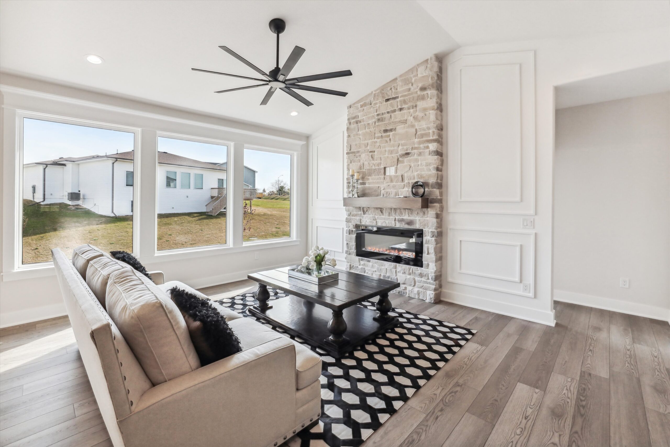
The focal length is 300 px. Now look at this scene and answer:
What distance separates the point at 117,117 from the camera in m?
3.86

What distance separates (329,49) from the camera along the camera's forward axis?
3.45m

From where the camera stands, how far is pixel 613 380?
2225 millimetres

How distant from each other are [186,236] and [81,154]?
1.61 m

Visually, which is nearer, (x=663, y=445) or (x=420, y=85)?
(x=663, y=445)

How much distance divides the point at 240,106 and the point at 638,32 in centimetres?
446

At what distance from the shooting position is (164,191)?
4359 millimetres

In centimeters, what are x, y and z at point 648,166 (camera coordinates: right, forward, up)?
(349, 338, 63)

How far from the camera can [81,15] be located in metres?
2.50

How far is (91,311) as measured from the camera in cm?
119

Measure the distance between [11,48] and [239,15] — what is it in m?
2.09

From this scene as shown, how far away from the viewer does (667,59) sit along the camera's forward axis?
8.73ft

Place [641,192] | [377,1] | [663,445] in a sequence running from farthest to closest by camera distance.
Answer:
[641,192] > [377,1] > [663,445]

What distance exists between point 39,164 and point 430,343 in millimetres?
4602

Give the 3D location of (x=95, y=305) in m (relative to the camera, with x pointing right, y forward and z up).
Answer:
(-1.00, 1.27, -0.34)

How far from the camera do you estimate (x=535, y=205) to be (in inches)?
131

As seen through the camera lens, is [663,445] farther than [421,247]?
No

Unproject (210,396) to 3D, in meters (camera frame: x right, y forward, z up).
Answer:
(-0.52, 1.27, -0.72)

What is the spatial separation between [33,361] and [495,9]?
514 cm

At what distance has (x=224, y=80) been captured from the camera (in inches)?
146

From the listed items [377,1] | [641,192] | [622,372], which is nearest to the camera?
[622,372]

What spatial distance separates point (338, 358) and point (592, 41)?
152 inches
